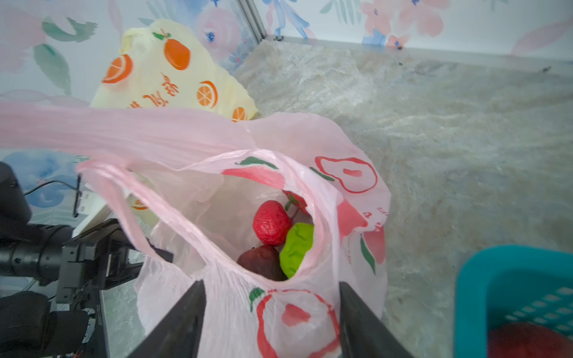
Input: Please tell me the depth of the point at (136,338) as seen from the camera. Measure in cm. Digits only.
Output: 33.6
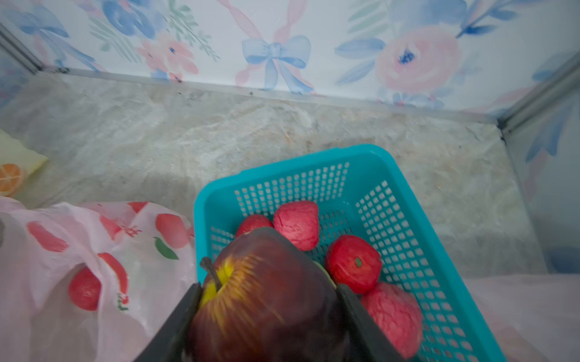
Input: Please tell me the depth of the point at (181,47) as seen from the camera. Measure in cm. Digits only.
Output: 44.7
